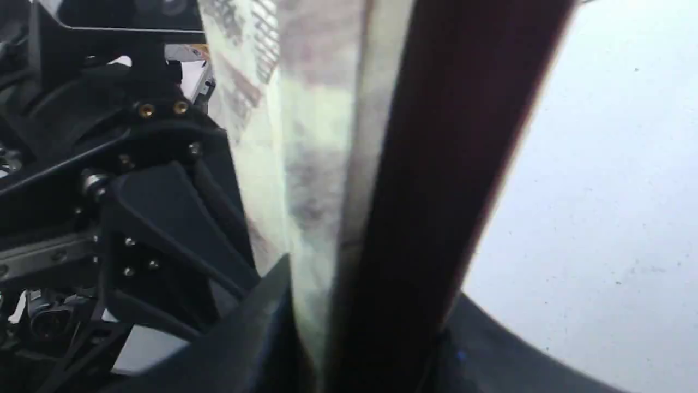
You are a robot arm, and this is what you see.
How far back is the surface at x=645, y=203 relative to the surface at x=184, y=359, as seen by the camera? No need to be exact.
5 in
Roughly how far is the surface at x=645, y=203 from the surface at x=433, y=278 in the actual scene? No need to be exact.
6 in
Give the depth of the surface at x=564, y=155 relative to the camera. No need to be exact.
9 in
The surface at x=659, y=89 to the surface at x=184, y=359, how far? No need to be exact.
8 in
dist the surface at x=589, y=353 to the surface at x=564, y=155? No need to be exact.
4 in
